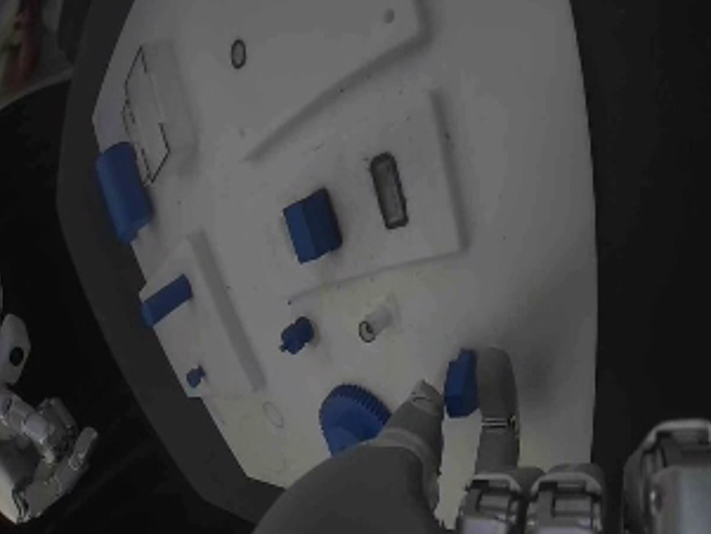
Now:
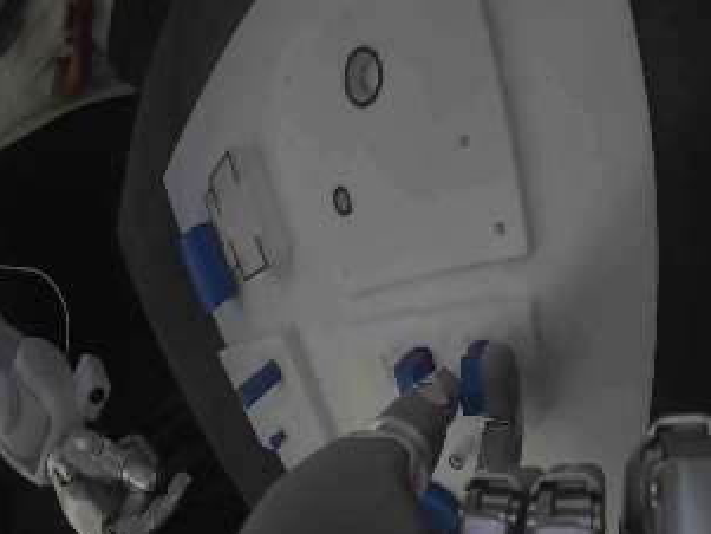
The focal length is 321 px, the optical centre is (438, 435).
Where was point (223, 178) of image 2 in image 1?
[136, 78]
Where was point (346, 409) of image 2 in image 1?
[255, 315]
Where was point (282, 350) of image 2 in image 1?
[190, 260]
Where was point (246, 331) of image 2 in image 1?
[160, 254]
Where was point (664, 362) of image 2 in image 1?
[604, 141]
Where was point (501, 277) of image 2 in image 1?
[399, 81]
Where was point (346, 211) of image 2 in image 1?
[241, 63]
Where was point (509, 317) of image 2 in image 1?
[406, 114]
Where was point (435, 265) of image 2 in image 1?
[326, 83]
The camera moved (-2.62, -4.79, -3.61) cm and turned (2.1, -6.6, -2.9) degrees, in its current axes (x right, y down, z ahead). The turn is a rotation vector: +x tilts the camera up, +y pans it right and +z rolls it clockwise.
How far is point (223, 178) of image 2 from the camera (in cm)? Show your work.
In image 1: (136, 78)
Lens distortion: too large to triangulate
Depth ≈ 15.6 cm
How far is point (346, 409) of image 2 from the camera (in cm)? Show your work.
In image 1: (255, 315)
Lens distortion: too large to triangulate
Depth ≈ 24.3 cm
